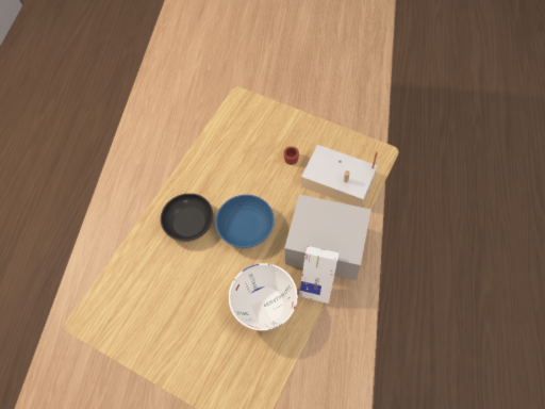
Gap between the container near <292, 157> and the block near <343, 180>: 29 millimeters
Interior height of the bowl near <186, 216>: 24 millimeters
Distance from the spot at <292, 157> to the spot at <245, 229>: 189 millimeters
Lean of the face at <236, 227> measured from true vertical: 89°
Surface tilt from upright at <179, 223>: 89°
